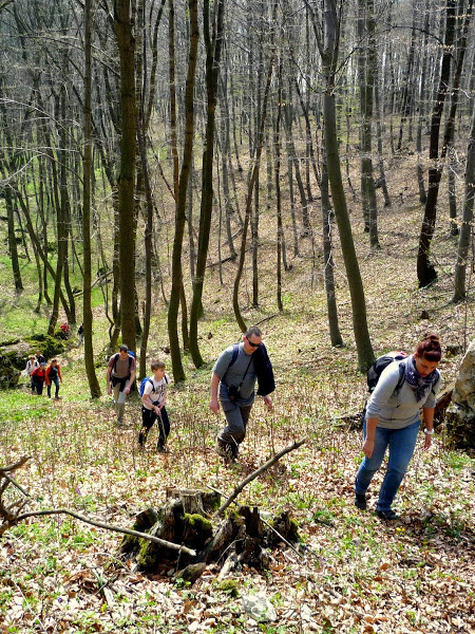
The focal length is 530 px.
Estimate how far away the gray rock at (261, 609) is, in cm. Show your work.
Edge pixels: (242, 607), (274, 607)
True size ≈ 23.2 cm
Apparent size = 274 - 242 = 32 px
Depth = focal length · true size / apparent size = 530 · 23.2 / 32 = 384.2 cm
